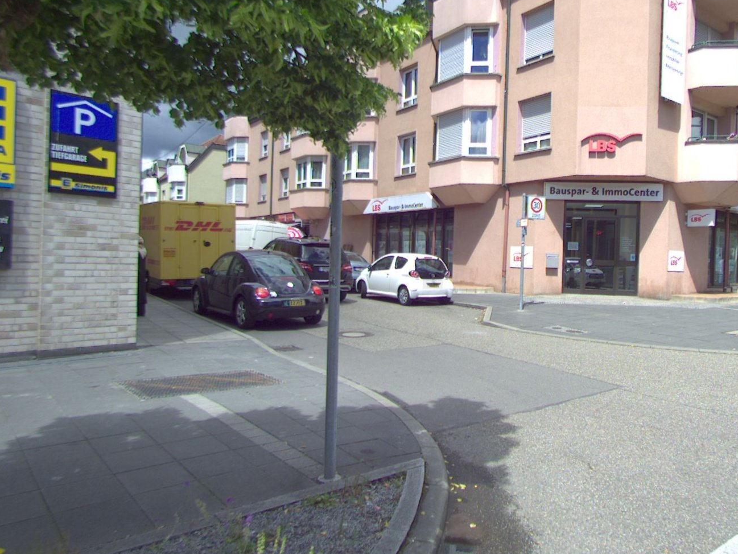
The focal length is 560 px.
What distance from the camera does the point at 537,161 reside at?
17.3 m

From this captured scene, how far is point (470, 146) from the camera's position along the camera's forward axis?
62.7 feet

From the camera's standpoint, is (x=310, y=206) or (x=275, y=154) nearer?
(x=310, y=206)

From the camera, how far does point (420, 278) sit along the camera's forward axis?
1597cm

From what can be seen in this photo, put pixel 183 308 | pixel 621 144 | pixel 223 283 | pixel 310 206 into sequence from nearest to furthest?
1. pixel 223 283
2. pixel 183 308
3. pixel 621 144
4. pixel 310 206

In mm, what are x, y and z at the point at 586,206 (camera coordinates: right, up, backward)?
(8035, 2496, -20059)

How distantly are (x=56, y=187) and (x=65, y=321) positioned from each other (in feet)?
5.45

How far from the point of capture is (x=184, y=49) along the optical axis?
6.45ft

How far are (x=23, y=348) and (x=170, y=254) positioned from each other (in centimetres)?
875

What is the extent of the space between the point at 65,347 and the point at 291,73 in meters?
6.87

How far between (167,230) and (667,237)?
14703 mm

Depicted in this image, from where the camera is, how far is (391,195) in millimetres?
23847

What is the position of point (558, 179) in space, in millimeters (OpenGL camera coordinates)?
(6028, 2994, -17367)

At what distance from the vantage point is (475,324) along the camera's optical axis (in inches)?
480

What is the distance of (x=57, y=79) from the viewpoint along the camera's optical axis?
250 cm

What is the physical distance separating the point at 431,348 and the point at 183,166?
1926 inches

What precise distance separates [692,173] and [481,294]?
7.35m

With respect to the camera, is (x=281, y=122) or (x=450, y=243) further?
(x=450, y=243)

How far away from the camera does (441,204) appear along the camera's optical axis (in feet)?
69.7

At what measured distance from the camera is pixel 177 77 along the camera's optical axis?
2357mm

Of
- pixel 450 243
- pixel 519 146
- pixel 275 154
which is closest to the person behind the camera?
pixel 519 146

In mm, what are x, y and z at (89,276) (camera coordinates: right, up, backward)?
(-3687, 13, -7948)

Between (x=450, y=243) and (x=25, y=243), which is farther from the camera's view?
(x=450, y=243)
